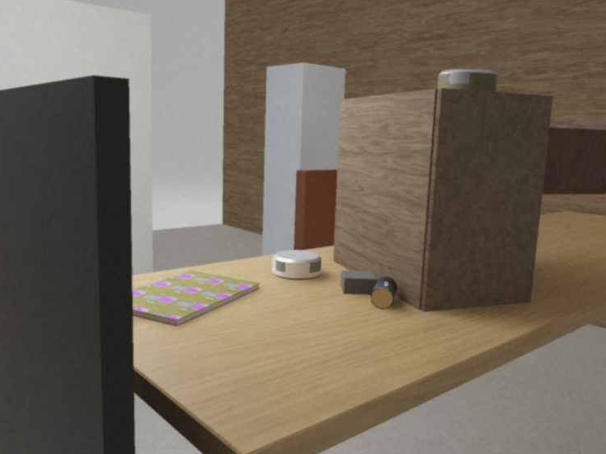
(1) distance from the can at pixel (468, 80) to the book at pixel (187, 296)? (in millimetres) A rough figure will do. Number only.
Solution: 511
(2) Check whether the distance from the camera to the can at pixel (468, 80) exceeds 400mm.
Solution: Yes
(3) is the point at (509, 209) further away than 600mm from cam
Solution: Yes
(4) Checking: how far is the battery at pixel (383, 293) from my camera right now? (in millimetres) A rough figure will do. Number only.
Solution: 775
